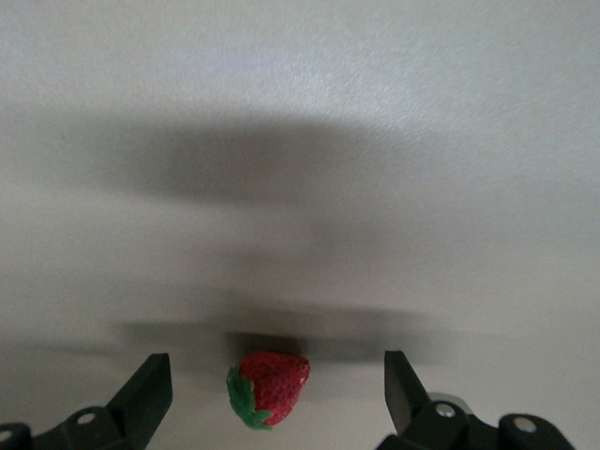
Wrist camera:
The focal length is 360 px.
Query: How much left-right adjustment before the fingers are lined up with the strawberry (metres)?
Result: 0.005 m left
Query: Up-down offset from the TCP line to the strawberry, per the wrist camera (metres)?
Result: 0.008 m down
